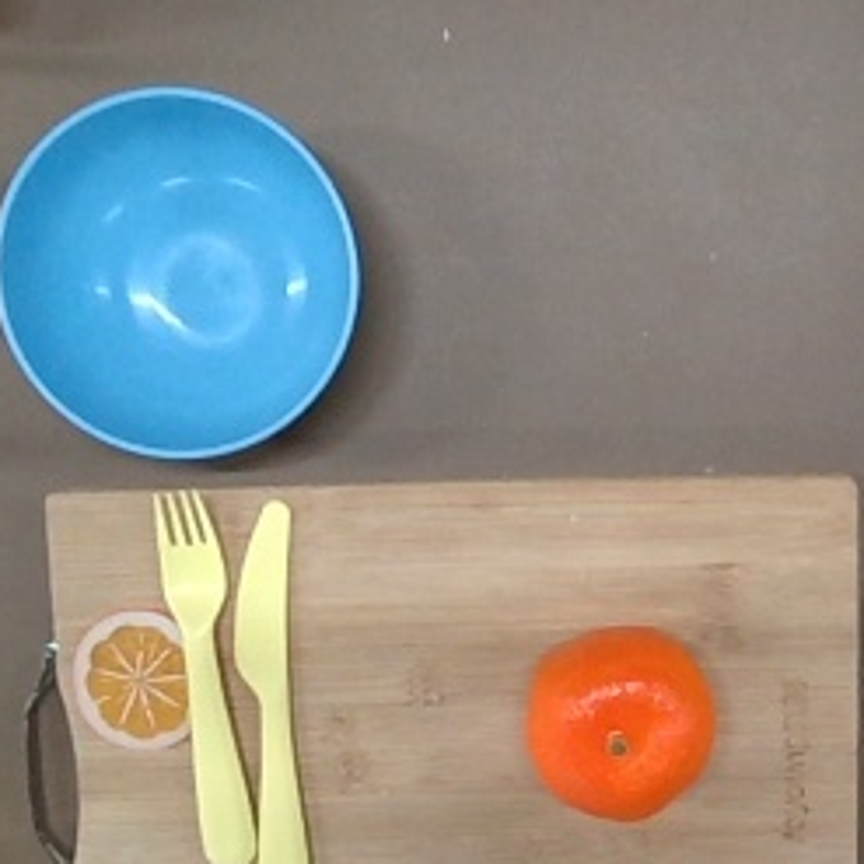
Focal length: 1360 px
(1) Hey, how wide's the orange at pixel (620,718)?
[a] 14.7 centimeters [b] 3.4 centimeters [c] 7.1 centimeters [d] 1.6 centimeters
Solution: [c] 7.1 centimeters
